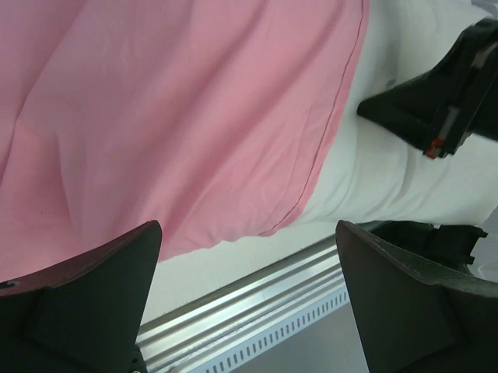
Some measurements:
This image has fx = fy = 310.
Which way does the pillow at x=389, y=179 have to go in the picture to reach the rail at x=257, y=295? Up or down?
down

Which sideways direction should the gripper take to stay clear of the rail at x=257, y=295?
left

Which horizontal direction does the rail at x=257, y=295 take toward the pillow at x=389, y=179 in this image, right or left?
right

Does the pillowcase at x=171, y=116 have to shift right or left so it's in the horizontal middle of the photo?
right

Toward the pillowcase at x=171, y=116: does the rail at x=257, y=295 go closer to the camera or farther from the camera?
closer

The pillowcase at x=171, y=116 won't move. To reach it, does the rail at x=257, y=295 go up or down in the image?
up

